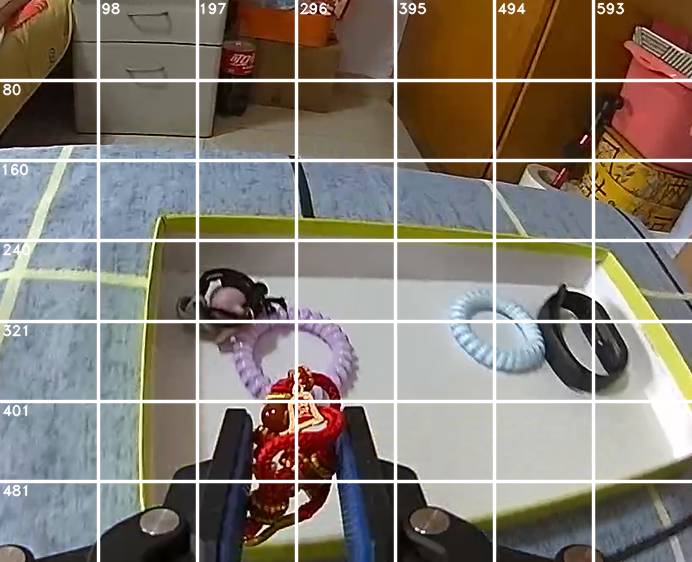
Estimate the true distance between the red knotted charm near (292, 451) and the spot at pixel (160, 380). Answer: 105 mm.
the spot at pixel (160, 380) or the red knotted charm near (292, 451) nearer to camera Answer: The red knotted charm near (292, 451).
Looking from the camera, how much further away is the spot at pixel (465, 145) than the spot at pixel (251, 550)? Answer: 1082 mm.
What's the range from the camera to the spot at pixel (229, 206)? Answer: 286 mm.
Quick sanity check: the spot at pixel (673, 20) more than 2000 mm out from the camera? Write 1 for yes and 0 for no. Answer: 0
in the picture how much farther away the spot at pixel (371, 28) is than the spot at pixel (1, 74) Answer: 887 mm.
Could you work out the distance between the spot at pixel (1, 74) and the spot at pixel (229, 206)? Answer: 779 mm.
